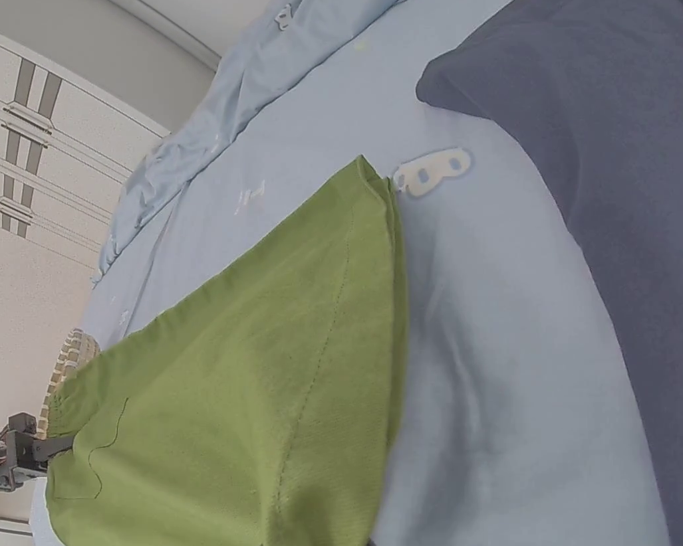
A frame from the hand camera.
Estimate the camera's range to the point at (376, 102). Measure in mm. 295 mm from the camera.
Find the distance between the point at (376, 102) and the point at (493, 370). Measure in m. My estimate is 0.251 m.
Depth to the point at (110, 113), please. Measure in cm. I'd say 113.0 cm.
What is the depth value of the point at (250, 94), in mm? Roughly 521 mm from the viewpoint.
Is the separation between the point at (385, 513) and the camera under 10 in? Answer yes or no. Yes
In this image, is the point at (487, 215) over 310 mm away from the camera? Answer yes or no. No
